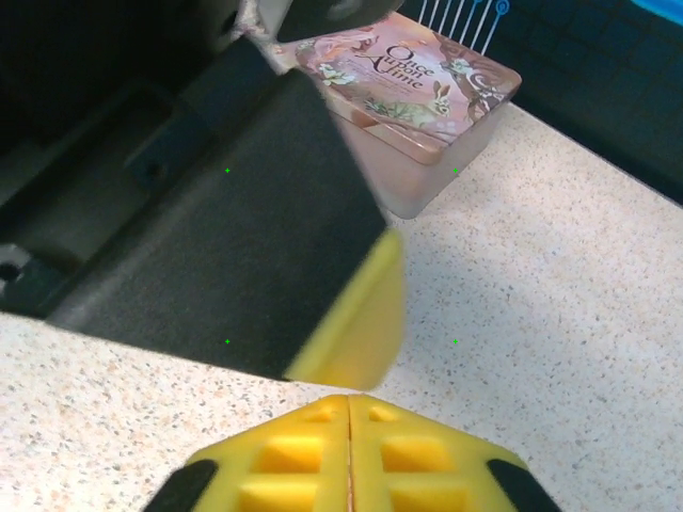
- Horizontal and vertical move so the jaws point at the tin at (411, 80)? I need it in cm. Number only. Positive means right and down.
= [+6.0, -5.1]
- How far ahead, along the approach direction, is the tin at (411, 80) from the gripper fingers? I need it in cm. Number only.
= 35.3
